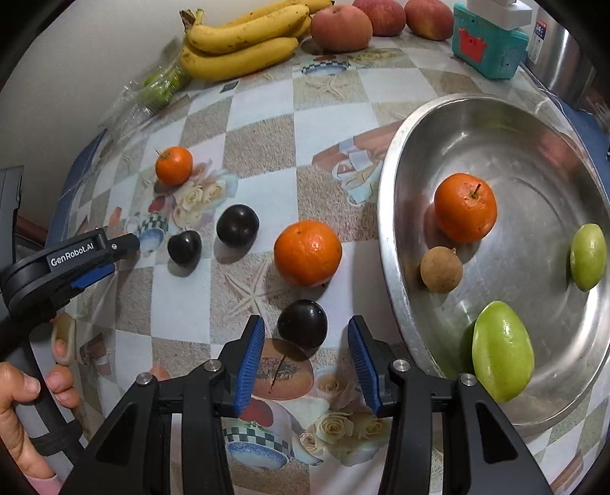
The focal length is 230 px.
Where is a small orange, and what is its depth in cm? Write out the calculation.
Location: (308, 251)
Endpoints: (276, 266), (340, 241)
Size in the image = sqrt((340 - 276)**2 + (266 - 241)**2) = 69 px
Physical size ~ 3.5 cm
Distance = focal length * physical size / size in the image = 230 * 3.5 / 69 = 11.7 cm
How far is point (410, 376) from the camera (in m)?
0.067
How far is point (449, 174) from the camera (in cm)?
13.0
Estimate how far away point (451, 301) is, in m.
0.115
